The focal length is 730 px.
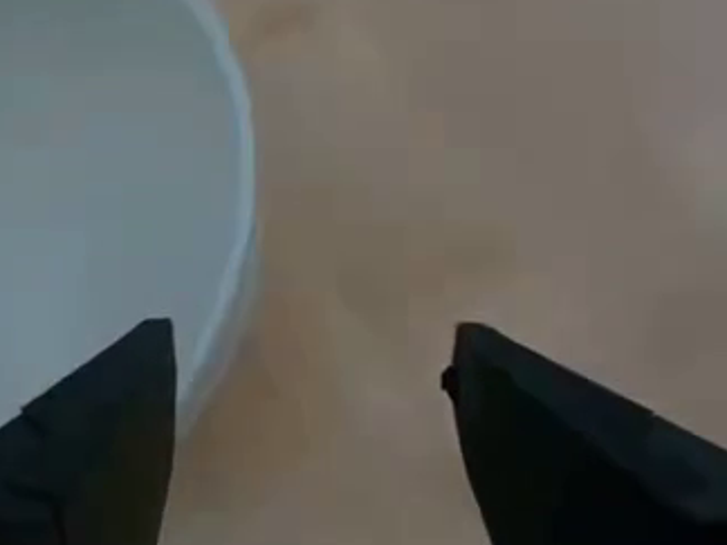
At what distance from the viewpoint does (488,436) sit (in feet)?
0.310

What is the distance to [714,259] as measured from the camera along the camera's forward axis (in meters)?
0.199

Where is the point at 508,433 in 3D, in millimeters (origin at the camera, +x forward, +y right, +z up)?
(89, 16, -18)

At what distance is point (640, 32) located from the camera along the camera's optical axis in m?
0.217

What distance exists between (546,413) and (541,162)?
14.2 cm

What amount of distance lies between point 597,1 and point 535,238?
74 mm

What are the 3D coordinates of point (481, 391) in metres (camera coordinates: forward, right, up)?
(0.095, 0.014, -0.015)

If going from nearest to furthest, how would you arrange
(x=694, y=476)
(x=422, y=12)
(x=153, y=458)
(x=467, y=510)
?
(x=694, y=476), (x=153, y=458), (x=467, y=510), (x=422, y=12)

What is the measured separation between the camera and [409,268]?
20.8 centimetres

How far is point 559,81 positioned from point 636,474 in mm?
168

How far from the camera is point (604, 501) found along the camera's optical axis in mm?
71

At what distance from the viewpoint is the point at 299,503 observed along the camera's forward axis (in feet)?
0.643

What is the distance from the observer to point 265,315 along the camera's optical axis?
0.686ft

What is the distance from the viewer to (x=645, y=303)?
199 millimetres

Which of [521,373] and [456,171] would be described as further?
[456,171]

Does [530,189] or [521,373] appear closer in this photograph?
[521,373]

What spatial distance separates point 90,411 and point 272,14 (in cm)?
19.1

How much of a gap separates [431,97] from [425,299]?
0.200ft

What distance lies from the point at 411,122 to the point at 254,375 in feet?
0.286

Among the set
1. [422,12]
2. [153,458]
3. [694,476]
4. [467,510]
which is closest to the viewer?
[694,476]

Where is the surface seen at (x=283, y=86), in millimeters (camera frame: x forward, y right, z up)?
(228, -26, 59)

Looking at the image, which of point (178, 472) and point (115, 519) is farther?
point (178, 472)

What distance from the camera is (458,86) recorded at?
0.721 feet
